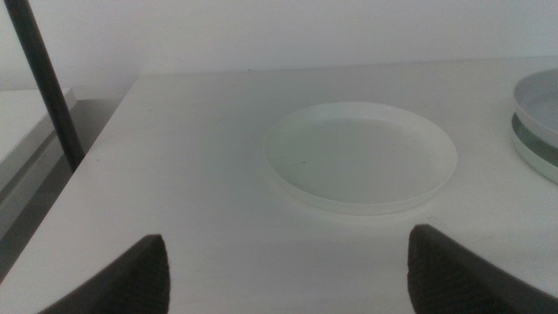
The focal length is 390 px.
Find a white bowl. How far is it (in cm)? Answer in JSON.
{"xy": [362, 157], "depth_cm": 40.6}
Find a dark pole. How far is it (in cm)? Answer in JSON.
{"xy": [44, 83], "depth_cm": 40.2}
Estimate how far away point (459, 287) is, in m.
0.09
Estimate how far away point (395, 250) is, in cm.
30.1
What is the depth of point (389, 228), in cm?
32.1
